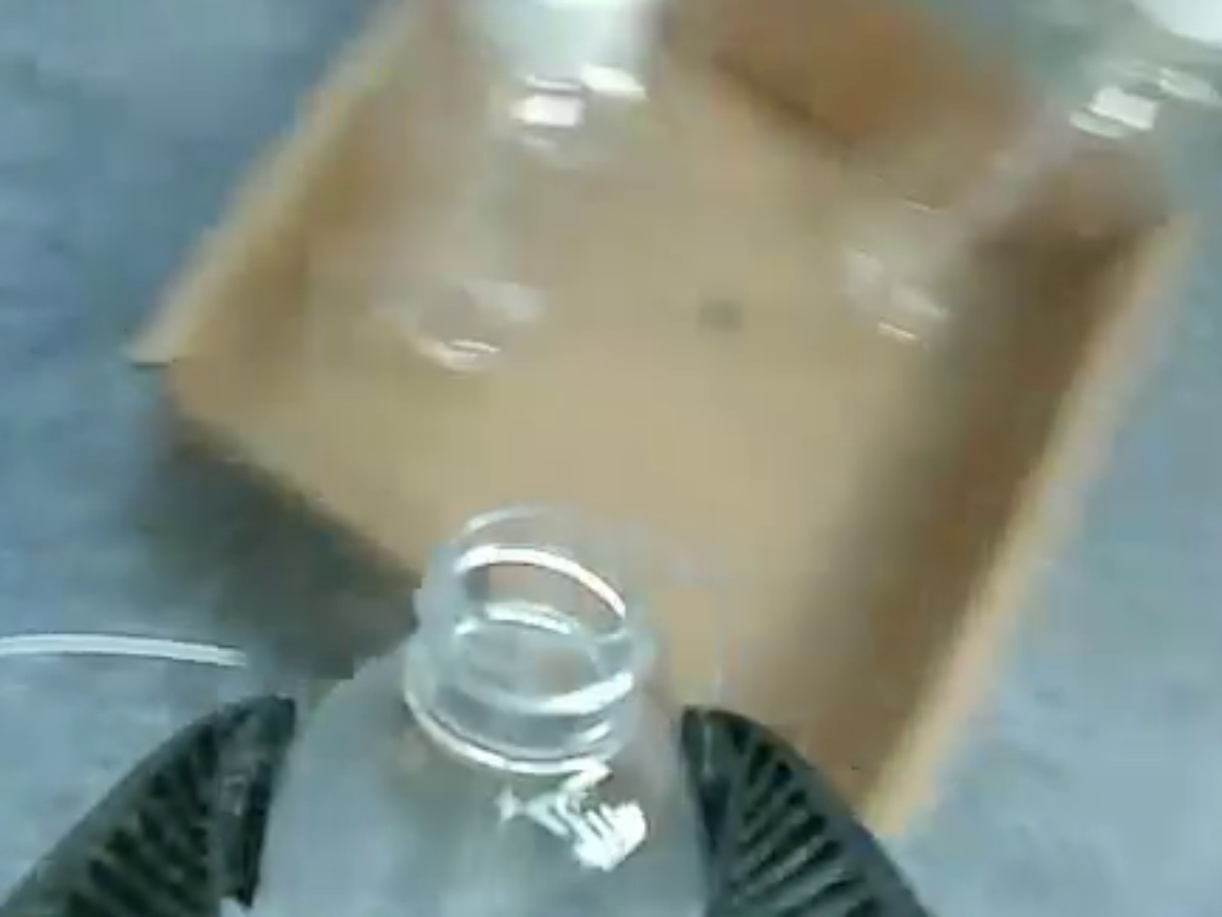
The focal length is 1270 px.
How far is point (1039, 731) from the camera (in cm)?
27.3
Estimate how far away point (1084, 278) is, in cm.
27.4
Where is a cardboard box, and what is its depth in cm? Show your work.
Position in the image: (864, 485)
Opposite edges: (573, 506), (891, 4)
Apparent size = sqrt((891 - 573)^2 + (506 - 4)^2) = 594 px
True size: about 12.1 cm
Distance from the camera = focal length * true size / apparent size = 1270 * 12.1 / 594 = 25.9 cm
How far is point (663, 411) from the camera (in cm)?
27.4
